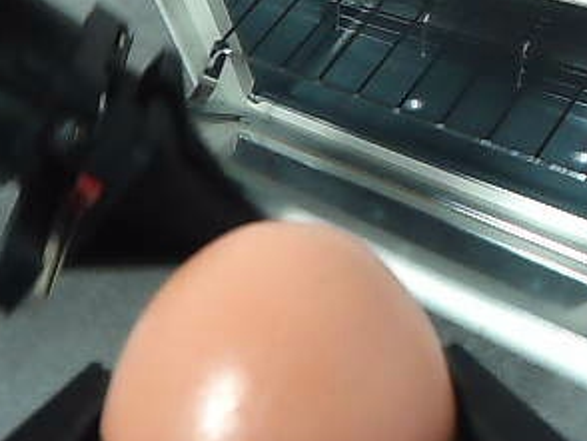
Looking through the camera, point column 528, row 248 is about 45.4 cm away.
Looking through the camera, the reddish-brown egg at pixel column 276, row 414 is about 9.1 cm away.
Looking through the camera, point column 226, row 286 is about 9.9 cm away.
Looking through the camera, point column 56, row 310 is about 52.5 cm away.
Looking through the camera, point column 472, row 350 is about 45.3 cm away.
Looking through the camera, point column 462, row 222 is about 47.5 cm away.
